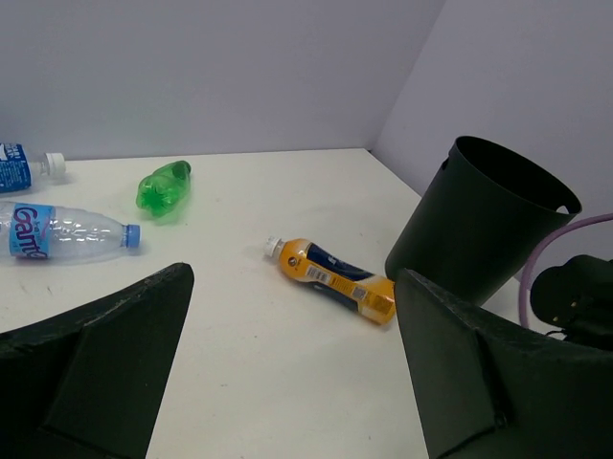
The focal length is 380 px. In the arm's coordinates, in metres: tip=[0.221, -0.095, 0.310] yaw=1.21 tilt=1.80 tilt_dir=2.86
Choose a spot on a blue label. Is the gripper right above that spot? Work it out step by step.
Blue label: pixel (31, 224)
Going straight down, the gripper lands: below the picture
Gap right in the picture ≈ -0.249 m
Gap up in the picture ≈ 0.234 m
Picture right, in the arm's axes = (cos(yaw), sin(yaw)) = (cos(1.21), sin(1.21)) = (0.353, 0.936)
Picture up, in the arm's axes = (-sin(yaw), cos(yaw)) = (-0.936, 0.353)
Move = gap right × picture right + gap up × picture up = -0.249 × (0.353, 0.936) + 0.234 × (-0.936, 0.353) = (-0.307, -0.150) m
Goal = tip + move = (0.221, -0.095) + (-0.307, -0.150) = (-0.086, -0.245) m
Distance to move = √((-0.307)² + (-0.150)²) = 0.342 m
Lined up (within 0.02 m)? 0.342 ≥ 0.02, so no
